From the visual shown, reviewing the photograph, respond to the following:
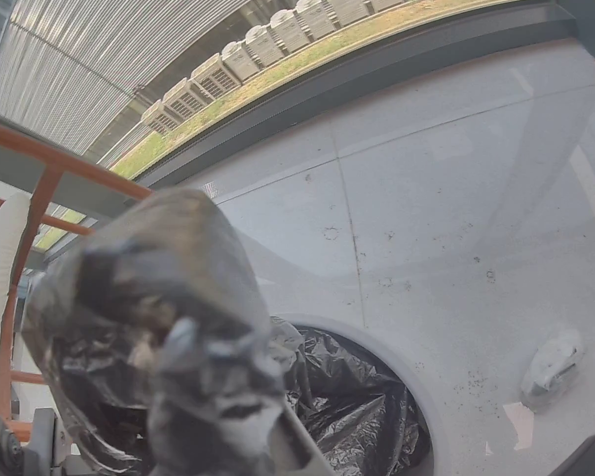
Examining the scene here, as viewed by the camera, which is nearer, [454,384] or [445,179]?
[454,384]

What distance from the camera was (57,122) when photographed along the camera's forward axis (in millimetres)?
523

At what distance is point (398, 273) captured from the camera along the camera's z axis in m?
0.397

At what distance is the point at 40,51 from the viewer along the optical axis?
1.083 feet

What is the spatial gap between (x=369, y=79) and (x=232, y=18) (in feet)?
1.042

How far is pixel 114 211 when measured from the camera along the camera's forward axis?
0.790 m

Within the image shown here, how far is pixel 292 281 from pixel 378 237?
0.171 metres

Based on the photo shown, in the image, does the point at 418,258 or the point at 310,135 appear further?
the point at 310,135

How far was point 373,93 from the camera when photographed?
0.520 meters

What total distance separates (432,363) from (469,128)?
387 mm

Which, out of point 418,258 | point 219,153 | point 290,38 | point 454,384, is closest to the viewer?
point 454,384

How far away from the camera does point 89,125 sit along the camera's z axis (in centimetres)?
57.4

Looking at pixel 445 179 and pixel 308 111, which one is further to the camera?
pixel 308 111

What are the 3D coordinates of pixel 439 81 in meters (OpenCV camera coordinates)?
(0.303, -0.313, 0.456)

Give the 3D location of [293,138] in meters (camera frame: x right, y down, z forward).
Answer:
(-0.005, -0.231, 0.583)

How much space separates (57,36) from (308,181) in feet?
2.208

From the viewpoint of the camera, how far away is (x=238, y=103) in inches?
24.01

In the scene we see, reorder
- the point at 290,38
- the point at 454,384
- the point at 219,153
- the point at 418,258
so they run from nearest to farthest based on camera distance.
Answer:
the point at 454,384 → the point at 418,258 → the point at 290,38 → the point at 219,153

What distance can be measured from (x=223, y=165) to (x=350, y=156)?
0.353 m

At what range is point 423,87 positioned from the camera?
469 mm

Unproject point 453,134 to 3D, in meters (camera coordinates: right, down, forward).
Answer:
(0.284, -0.180, 0.418)

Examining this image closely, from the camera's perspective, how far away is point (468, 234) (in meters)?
0.365

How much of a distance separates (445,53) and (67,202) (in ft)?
3.658
